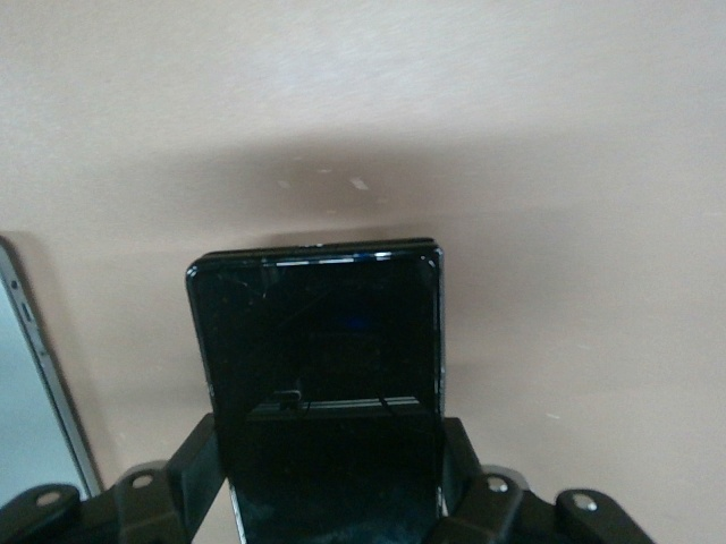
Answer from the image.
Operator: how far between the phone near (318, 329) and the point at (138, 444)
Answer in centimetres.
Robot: 14.0 cm.
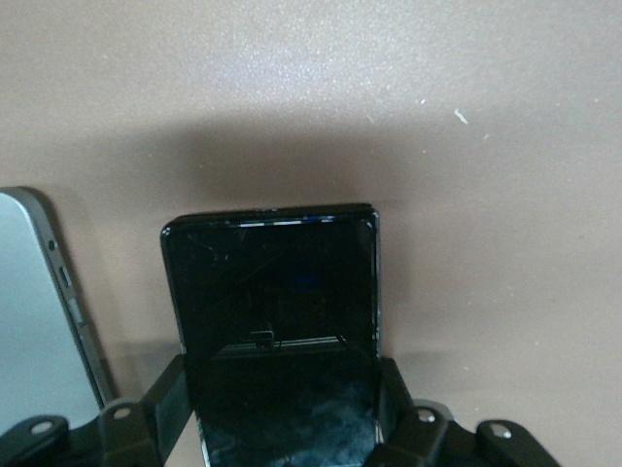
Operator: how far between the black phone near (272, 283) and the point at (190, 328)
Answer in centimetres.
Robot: 3.4 cm.
